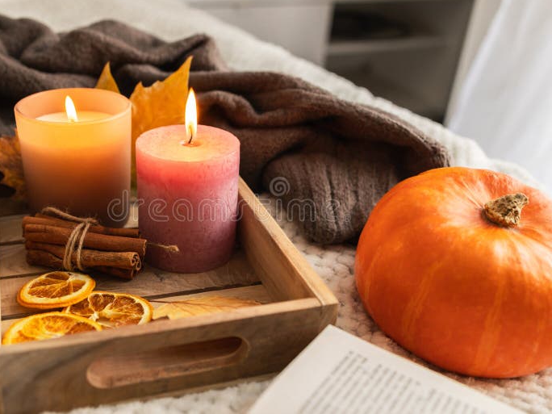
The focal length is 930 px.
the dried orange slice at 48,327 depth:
546 millimeters
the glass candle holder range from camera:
630 millimeters
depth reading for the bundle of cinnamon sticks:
605 millimeters
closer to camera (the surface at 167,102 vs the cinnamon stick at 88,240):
the cinnamon stick at 88,240
